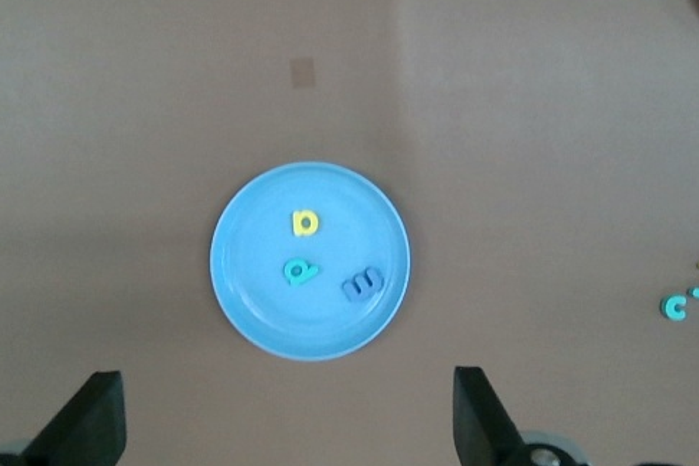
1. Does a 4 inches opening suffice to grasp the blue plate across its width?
No
